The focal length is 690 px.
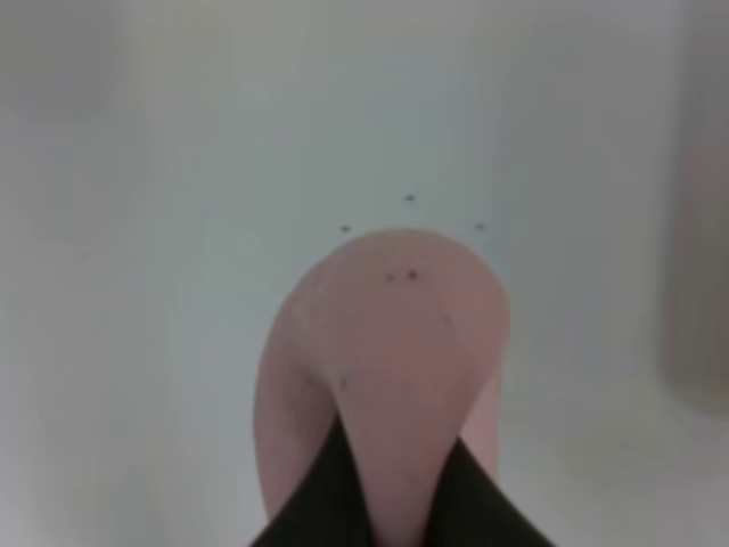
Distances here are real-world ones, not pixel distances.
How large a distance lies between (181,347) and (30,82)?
0.431ft

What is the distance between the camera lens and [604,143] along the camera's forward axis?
30.0cm

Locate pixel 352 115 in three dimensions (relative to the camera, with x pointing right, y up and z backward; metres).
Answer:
(-0.005, 0.066, -0.298)

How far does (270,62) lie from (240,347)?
0.13 metres

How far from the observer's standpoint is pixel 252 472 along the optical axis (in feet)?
1.10

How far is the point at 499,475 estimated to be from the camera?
33.6 centimetres

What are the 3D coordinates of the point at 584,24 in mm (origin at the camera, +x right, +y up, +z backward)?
(93, 103, -293)

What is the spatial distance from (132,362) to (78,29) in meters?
0.15

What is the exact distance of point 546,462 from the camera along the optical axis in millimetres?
334

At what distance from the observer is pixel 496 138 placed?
300 millimetres

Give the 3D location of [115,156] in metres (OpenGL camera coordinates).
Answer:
(-0.108, 0.049, -0.304)

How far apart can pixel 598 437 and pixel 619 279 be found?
7.7 centimetres

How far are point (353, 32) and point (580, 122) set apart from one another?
0.10 m

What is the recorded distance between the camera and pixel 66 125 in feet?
0.99

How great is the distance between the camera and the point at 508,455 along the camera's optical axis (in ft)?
1.09

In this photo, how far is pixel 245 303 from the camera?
318 millimetres

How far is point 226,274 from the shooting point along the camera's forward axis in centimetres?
31.5
